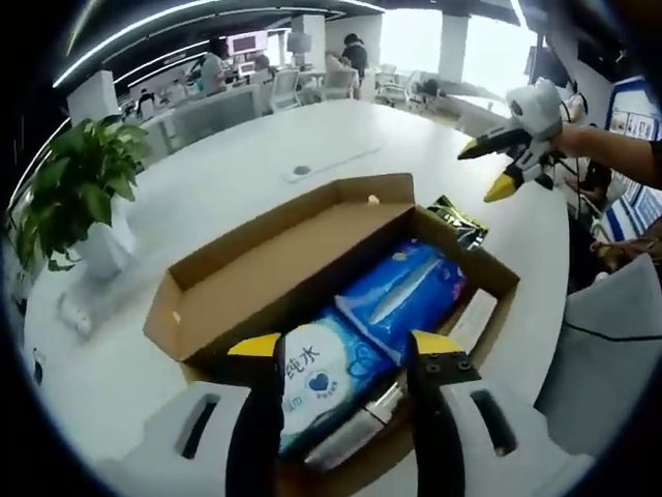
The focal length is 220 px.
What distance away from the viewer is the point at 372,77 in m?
3.391

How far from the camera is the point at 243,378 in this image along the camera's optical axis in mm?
66

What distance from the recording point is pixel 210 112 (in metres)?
0.740

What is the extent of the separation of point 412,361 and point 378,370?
9.6 cm

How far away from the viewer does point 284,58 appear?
2.833 meters

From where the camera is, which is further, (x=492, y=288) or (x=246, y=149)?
(x=246, y=149)

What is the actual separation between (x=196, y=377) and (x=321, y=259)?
0.156m

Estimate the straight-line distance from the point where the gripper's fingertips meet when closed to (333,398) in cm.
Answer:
6.8

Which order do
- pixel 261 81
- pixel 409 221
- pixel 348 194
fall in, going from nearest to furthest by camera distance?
pixel 409 221, pixel 348 194, pixel 261 81

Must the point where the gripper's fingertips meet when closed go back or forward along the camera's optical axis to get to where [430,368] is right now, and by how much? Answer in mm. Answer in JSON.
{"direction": "back", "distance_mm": 52}

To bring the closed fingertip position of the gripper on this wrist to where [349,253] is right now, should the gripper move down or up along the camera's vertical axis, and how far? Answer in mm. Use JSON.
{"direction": "up", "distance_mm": 39}

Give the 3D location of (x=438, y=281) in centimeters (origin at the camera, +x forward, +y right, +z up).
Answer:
(21.0, 10.1, -4.2)

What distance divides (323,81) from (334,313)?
3.016 meters

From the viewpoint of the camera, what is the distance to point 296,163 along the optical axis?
0.497 meters

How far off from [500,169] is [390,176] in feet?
1.713

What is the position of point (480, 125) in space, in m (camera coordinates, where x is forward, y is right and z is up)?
(1.647, 1.405, 1.148)

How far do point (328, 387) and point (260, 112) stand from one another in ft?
3.721

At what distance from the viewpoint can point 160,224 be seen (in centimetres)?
36.4

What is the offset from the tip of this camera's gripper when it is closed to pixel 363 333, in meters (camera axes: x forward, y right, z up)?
(0.059, 0.023, -0.033)

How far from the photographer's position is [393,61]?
12.292 ft

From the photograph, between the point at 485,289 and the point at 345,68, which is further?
the point at 345,68

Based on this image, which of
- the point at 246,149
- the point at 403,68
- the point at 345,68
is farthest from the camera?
the point at 403,68

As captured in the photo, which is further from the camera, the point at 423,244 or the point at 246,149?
the point at 246,149

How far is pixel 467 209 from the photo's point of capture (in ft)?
1.250

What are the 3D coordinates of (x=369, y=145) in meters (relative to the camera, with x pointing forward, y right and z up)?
(0.568, 0.082, 0.264)

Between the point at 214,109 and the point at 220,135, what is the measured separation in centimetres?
19.1

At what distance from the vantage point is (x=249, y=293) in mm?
186
